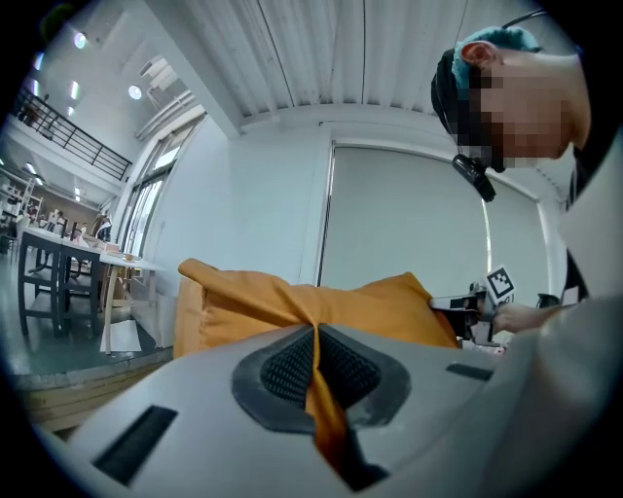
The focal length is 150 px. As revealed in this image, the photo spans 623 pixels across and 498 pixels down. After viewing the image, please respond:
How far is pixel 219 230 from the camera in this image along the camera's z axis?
3.827ft

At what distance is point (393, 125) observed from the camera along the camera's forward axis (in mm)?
1083

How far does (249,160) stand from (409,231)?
64.72 inches

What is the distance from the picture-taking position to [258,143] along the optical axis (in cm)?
132.2

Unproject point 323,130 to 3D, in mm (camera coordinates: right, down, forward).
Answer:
(97, -1179, 1224)

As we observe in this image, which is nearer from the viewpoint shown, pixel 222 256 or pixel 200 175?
pixel 222 256

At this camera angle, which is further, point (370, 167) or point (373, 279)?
point (370, 167)

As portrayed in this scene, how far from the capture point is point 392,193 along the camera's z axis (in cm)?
118.7

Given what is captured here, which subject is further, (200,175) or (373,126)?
(200,175)

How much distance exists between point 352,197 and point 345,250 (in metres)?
0.479

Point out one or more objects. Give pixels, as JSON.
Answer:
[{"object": "pillow", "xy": [291, 302]}]

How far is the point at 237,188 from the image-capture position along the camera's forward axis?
1.230 metres

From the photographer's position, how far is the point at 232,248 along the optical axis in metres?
1.108

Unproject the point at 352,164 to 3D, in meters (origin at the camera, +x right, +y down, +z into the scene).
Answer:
(0.381, -0.826, 1.295)

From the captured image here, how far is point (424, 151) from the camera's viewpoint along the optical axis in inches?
46.35

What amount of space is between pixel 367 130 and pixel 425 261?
1366 mm

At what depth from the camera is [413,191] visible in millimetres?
1162

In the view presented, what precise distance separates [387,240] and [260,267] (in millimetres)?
1023
